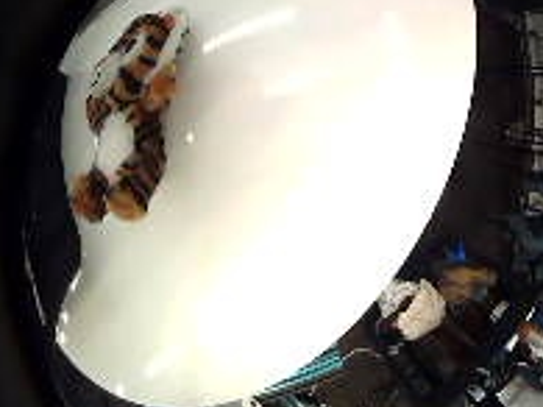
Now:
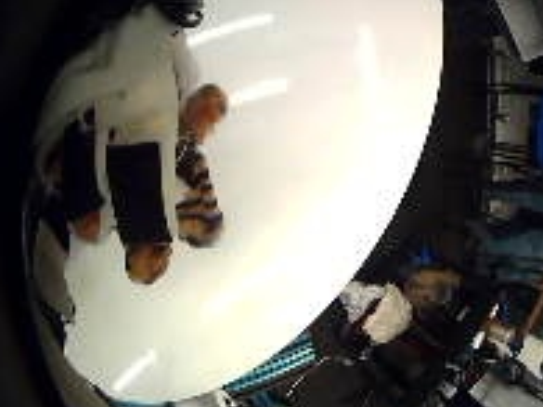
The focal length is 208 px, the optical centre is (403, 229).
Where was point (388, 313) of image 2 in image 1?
[421, 310]
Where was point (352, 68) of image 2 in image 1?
[369, 57]
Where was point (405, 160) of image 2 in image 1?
[440, 163]
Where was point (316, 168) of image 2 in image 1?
[333, 182]
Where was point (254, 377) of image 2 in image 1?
[281, 384]
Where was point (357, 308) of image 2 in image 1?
[390, 304]
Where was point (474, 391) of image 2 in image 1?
[502, 396]
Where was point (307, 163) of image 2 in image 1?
[322, 177]
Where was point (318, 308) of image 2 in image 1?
[344, 326]
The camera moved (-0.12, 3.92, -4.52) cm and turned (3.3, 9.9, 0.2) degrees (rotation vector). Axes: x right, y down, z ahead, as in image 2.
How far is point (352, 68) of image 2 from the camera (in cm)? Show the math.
In image 1: (369, 57)
Lens distortion: too large to triangulate
Estimated depth ≈ 22.7 cm
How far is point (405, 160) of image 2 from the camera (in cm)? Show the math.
In image 1: (440, 163)
Lens distortion: small
With the camera's turn undone = (440, 163) rotated by (-3.3, -9.9, -0.2) degrees = (403, 177)
Disparity in y = 177 - 160 = 17 px
Pixels from centre = 177 - 229 = -52 px
Depth = (focal length * move down - pixels from centre * move ahead) / disparity = (208 * 3.92 - (-52) * (-4.52)) / 17 = (815.36 - 235.04) / 17 = 580.32 / 17 = 34.1 cm
